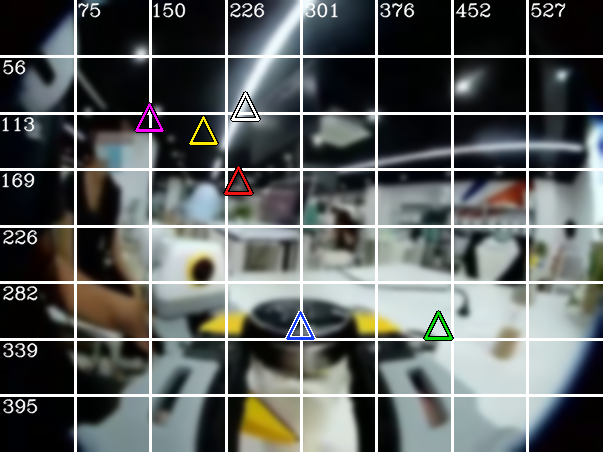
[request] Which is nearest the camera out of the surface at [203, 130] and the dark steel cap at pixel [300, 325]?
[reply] the dark steel cap at pixel [300, 325]
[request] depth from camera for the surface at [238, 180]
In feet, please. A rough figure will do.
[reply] ~19 ft
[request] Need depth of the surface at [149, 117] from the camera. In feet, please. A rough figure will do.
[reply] ~10 ft
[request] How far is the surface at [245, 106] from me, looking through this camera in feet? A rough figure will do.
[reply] ~8 ft
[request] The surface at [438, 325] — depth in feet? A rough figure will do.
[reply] ~1 ft
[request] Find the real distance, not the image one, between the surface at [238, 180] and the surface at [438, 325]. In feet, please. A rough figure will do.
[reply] ~20 ft
